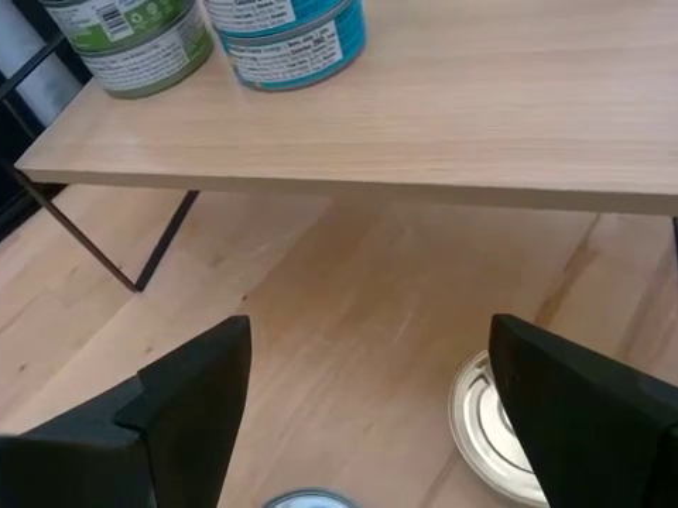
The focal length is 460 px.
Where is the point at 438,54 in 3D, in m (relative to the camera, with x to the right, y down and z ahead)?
(0.053, -0.107, 0.248)

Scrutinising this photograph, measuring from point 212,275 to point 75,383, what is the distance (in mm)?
136

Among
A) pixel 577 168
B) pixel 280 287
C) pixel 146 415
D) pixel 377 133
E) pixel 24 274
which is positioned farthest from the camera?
pixel 24 274

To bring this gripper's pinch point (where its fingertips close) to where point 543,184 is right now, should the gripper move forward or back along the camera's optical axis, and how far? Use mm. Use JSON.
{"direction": "forward", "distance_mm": 72}

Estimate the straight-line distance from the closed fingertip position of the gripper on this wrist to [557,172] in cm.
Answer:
12.1

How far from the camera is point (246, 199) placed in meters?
0.431

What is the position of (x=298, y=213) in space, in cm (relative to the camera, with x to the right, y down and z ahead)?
(-3.6, -3.5, 40.5)

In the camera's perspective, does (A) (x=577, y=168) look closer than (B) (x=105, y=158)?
Yes

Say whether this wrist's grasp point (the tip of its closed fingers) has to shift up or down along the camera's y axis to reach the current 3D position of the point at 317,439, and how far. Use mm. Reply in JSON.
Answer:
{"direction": "down", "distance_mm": 97}

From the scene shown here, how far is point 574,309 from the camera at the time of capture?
0.301 metres

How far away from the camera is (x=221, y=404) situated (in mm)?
85

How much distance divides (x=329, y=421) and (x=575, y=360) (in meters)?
0.236

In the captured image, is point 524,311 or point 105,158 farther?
point 524,311

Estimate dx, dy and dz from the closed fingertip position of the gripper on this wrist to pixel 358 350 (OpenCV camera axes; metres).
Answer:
(0.007, 0.047, 0.207)

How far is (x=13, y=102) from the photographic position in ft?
3.957

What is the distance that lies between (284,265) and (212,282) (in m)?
0.064

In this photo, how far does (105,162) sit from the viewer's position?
0.261 m

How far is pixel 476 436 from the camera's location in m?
0.229

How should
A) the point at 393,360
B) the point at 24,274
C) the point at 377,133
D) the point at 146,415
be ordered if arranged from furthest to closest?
the point at 24,274 > the point at 393,360 > the point at 377,133 > the point at 146,415

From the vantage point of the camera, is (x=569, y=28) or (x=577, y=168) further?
(x=569, y=28)

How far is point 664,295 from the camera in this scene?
294 mm

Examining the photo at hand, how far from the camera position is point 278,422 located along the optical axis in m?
0.298

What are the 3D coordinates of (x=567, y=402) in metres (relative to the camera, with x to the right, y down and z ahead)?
(0.038, 0.025, 0.077)

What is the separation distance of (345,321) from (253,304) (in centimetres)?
7.7

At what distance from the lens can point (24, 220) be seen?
49.1cm

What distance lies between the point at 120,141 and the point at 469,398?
247 millimetres

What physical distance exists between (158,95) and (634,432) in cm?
30.4
